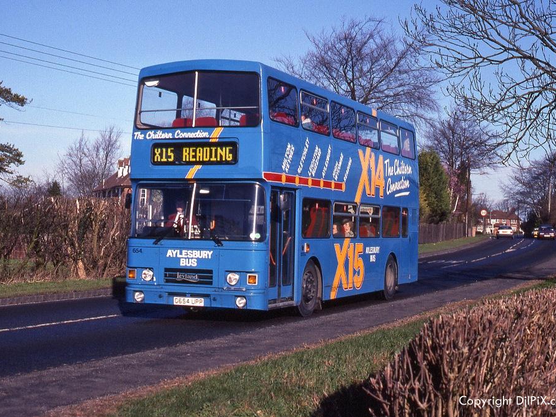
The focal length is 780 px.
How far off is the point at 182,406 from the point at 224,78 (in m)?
8.11

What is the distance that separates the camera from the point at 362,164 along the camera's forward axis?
1800 centimetres

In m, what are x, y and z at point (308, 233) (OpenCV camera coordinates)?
(0.60, 0.49, 15.32)

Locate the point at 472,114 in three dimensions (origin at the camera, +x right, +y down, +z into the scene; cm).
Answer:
(440, -213, 1766)

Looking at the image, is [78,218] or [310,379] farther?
[78,218]

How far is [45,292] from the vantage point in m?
18.5

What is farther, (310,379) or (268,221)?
(268,221)

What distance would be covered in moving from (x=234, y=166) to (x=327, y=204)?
3.39 m

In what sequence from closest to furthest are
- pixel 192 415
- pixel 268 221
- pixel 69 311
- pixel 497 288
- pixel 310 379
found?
1. pixel 192 415
2. pixel 310 379
3. pixel 268 221
4. pixel 69 311
5. pixel 497 288

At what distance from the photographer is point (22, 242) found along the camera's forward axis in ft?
67.4

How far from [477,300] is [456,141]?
144 inches

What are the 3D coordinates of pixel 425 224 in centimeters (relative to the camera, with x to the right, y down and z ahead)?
(1189, 132, 6312)

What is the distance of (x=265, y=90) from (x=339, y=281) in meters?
5.24

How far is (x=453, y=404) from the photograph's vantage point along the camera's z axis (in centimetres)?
457

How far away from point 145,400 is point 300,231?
8.33 meters

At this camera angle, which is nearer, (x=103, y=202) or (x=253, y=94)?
(x=253, y=94)

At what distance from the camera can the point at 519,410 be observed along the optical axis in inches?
185

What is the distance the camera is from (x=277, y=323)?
14752mm

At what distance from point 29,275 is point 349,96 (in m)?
28.7

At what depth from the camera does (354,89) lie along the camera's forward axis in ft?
152

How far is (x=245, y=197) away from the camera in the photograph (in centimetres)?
1347

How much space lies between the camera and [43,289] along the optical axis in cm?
1906

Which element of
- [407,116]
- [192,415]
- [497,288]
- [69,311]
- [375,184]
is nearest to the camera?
[192,415]
